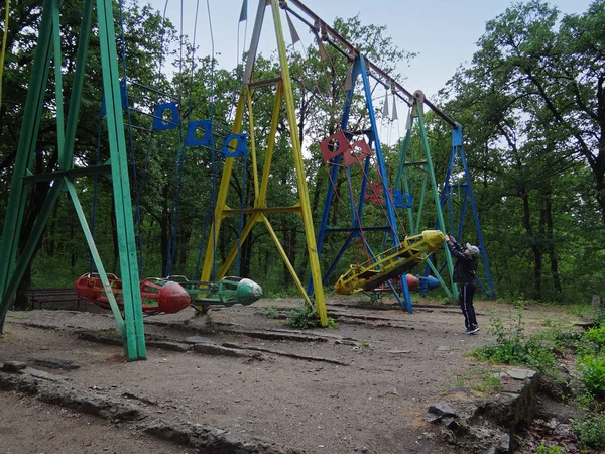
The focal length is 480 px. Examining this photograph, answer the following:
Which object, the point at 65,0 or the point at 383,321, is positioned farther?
the point at 65,0

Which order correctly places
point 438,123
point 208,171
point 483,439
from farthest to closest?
point 438,123 > point 208,171 > point 483,439

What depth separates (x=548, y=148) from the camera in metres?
18.9

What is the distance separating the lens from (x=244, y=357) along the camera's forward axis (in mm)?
6445

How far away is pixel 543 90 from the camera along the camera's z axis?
19.2 meters

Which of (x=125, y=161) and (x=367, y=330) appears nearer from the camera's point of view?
(x=125, y=161)

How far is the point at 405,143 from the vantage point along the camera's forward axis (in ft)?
52.5

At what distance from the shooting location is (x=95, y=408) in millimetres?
4027

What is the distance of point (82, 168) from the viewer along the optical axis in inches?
250

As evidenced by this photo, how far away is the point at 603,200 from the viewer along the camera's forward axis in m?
17.3

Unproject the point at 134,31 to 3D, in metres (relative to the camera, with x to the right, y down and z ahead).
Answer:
(-5.22, -6.06, 14.94)

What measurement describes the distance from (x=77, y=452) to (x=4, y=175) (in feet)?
48.1

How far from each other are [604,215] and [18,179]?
1822 cm

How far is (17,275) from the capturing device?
648cm

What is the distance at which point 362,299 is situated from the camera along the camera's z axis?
1625 centimetres

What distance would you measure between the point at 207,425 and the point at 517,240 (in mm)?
20293

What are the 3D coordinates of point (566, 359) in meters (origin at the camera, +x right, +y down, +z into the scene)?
(4.01, 2.01, 7.30)

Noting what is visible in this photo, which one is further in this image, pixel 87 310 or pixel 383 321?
pixel 87 310

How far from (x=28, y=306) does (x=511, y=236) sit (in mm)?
19268

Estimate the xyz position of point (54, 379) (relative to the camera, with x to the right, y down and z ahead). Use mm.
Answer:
(-2495, 1539, 4844)

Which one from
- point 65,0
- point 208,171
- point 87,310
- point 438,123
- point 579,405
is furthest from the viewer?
point 438,123

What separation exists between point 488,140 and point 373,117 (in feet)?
40.7

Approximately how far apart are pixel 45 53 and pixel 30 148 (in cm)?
144
